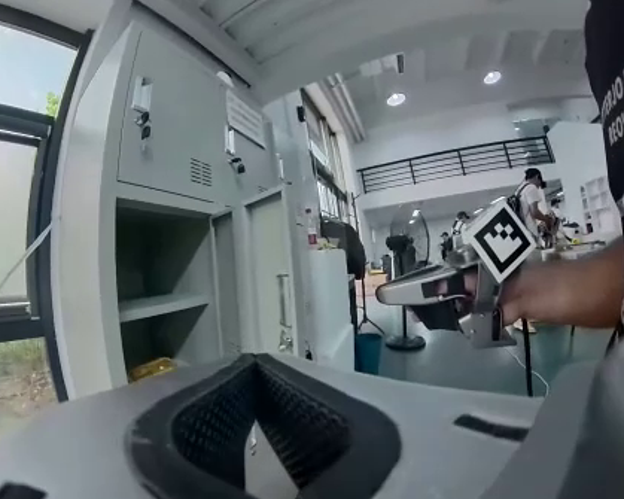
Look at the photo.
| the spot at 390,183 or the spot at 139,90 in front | spot at 139,90 |
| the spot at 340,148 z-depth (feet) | 22 |
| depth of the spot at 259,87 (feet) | 5 |
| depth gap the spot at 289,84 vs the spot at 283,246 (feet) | 4 |
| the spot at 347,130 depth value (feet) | 23 |
